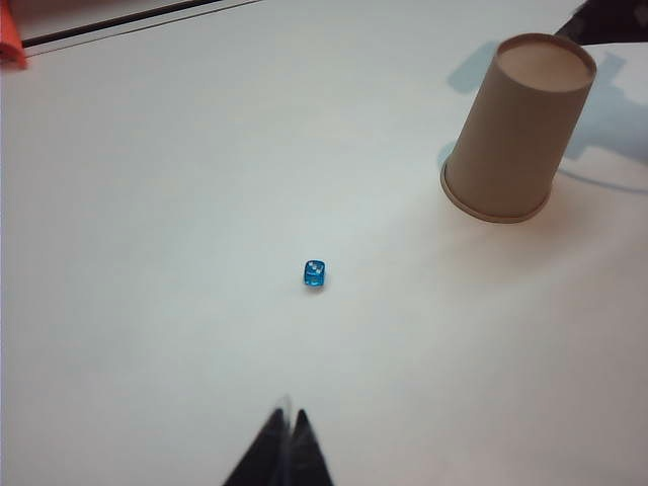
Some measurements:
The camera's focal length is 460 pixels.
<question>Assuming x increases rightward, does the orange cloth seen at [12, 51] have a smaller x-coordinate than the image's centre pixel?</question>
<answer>Yes</answer>
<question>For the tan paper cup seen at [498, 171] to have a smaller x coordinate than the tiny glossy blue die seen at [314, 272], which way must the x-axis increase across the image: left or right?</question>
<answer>Left</answer>
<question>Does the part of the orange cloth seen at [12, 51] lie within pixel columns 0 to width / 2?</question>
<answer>Yes</answer>
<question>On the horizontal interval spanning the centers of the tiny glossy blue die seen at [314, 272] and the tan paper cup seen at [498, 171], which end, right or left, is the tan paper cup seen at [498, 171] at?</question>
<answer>Right</answer>
